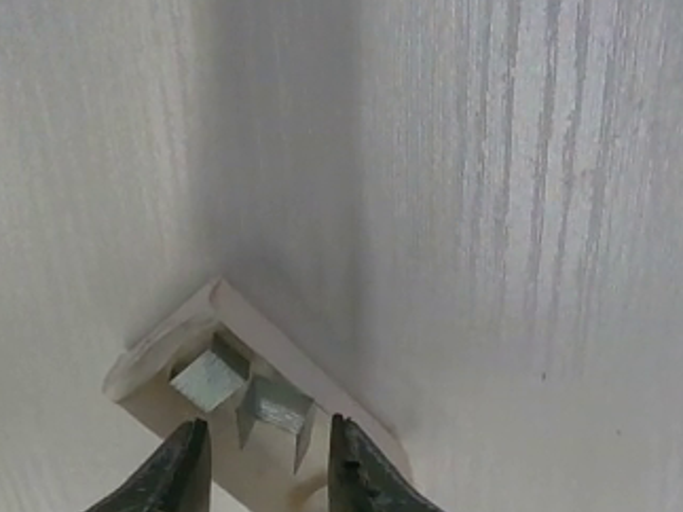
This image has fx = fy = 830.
Give me the depth of pixel 567,386.
A: 16.5 centimetres
B: 9.6 centimetres
A

Give me the depth of pixel 271,199.
A: 57.2 centimetres
B: 29.1 centimetres
C: 14.8 centimetres
D: 7.5 centimetres
C

Give me the depth of pixel 75,250.
A: 5.1 centimetres
B: 15.2 centimetres
C: 8.8 centimetres
B

Give me the depth of pixel 468,104.
A: 14.0 centimetres
B: 6.5 centimetres
C: 4.5 centimetres
D: 9.6 centimetres
A

Give me the depth of pixel 396,371.
A: 16.3 centimetres
B: 7.6 centimetres
C: 3.6 centimetres
D: 34.9 centimetres
A

